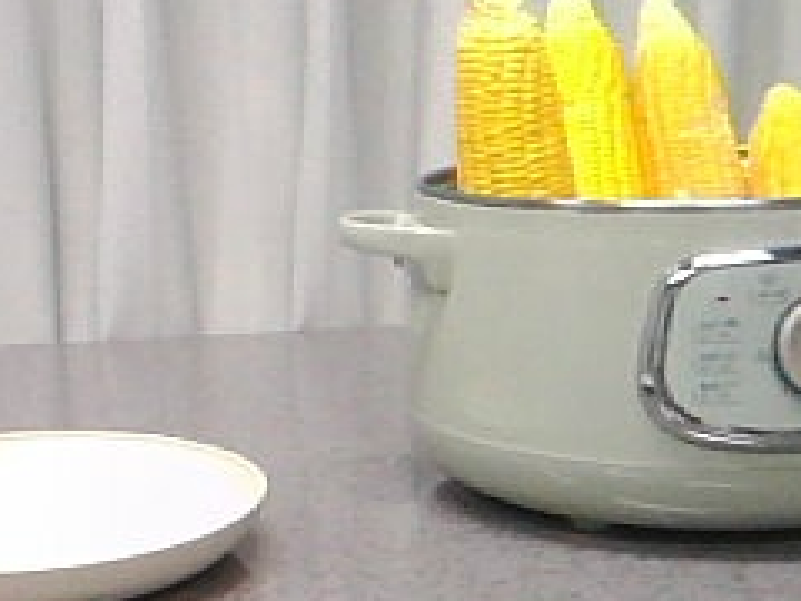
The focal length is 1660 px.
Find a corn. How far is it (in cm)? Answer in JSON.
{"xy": [512, 151], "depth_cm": 67.9}
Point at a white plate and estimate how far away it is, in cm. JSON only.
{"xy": [55, 519], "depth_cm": 69.7}
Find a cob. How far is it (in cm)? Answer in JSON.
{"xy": [795, 148], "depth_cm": 73.8}
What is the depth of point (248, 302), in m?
1.137
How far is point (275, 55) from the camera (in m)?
1.089
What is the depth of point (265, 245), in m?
1.127
